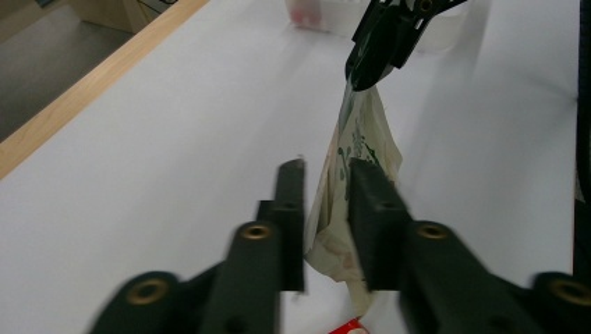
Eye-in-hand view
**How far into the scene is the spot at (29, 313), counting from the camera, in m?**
0.235 m.

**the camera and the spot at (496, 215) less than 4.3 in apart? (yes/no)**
No.

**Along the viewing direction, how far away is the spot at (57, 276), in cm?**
25.0 cm.

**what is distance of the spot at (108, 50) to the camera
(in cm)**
152.8 cm.

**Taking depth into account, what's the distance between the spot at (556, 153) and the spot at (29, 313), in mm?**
455 mm.

